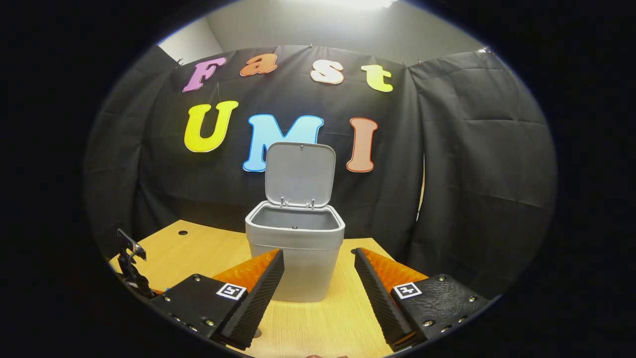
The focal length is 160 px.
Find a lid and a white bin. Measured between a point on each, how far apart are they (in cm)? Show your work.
Lid: at (299, 162), depth ≈ 42.6 cm
White bin: at (294, 224), depth ≈ 46.6 cm
Gap in the image plane ≈ 20.9 cm
Depth gap = 46.6 − 42.6 = 4.0 cm
Distance = √(gap in the image plane² + depth gap²) = √(20.9² + 4.0²) = 21.3 cm
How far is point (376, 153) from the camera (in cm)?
75.9
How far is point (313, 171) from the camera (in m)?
0.438
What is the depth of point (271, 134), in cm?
64.3
